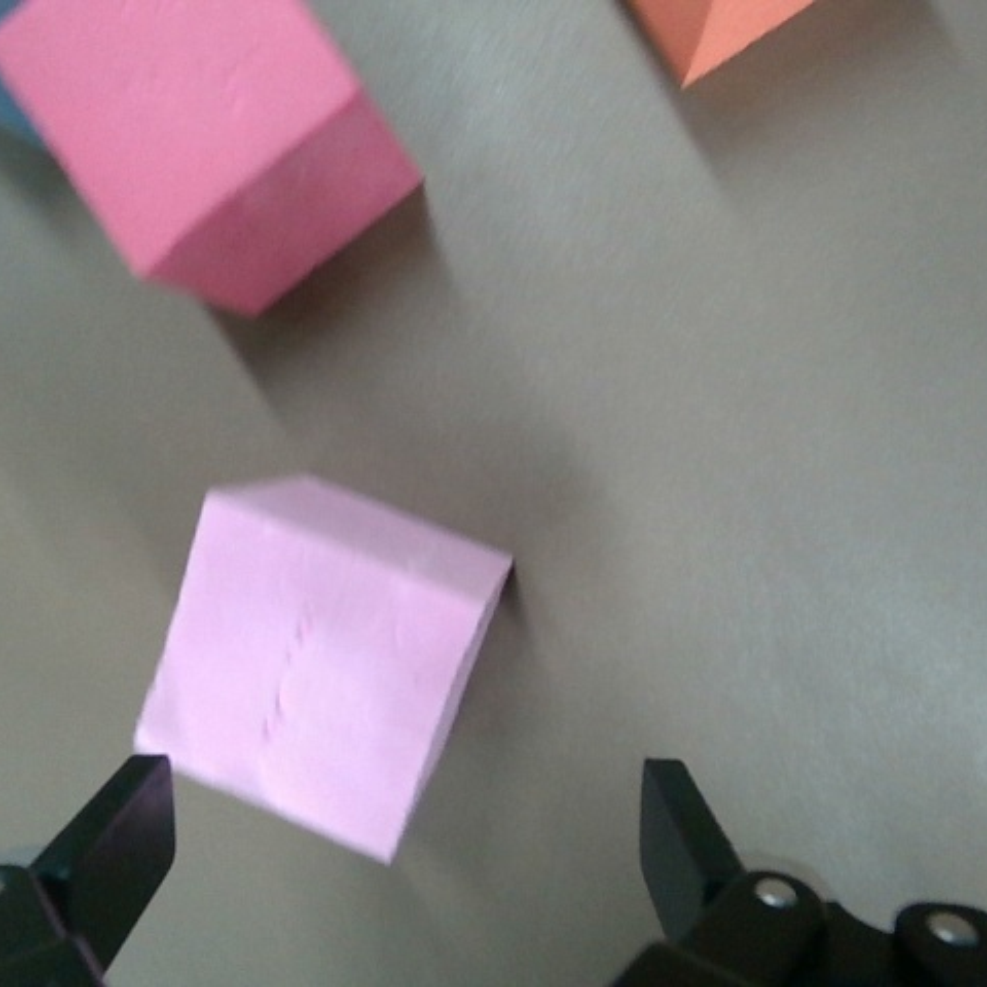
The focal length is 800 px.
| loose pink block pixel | (323, 659) |
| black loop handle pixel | Black loop handle not visible |
